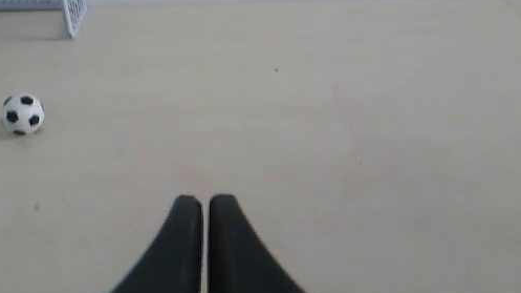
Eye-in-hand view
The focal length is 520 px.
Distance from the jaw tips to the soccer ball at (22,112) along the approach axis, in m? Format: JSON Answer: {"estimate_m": 0.304}
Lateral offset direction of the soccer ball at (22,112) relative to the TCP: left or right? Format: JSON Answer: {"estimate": "left"}
